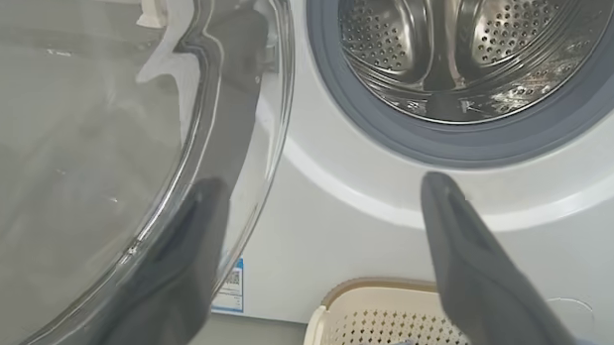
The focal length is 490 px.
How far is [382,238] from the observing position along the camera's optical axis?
1.858 feet

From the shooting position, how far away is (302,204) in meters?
0.55

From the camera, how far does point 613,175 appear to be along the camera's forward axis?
1.640ft

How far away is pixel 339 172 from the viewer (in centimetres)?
53.1

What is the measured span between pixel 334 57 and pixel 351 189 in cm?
15.9

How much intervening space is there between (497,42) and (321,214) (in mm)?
257

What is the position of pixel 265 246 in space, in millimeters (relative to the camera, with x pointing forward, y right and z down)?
(593, -48, 83)

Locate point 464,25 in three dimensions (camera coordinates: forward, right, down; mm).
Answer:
(450, 149, -139)

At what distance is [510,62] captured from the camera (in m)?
0.47

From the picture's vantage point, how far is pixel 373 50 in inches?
18.15

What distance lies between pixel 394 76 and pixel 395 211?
0.15 meters

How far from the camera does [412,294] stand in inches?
23.59

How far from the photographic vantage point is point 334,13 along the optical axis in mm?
417

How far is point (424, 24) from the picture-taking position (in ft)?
1.48

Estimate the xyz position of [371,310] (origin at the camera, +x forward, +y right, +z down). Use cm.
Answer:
(61.2, 7.6, 16.2)

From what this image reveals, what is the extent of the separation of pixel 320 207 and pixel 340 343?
0.594 feet

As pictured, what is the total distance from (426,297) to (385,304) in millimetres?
48
